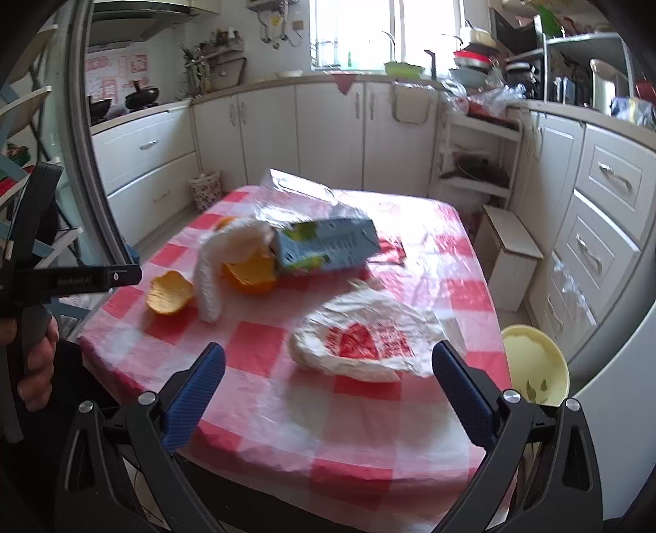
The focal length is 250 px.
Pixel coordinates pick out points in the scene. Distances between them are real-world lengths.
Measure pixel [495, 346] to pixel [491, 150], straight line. It comes to 48 inches.
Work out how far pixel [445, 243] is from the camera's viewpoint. It's 14 inches away.
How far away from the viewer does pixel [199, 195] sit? Pixel [199, 195] sits about 54 inches away.
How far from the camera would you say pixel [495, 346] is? Estimated at 8 inches.
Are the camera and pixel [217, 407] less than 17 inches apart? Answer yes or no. Yes.
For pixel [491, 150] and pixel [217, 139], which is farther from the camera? The farther one is pixel [217, 139].
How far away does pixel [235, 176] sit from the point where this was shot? It's roughly 58 inches from the lens.
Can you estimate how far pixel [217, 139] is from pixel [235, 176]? ~11 inches
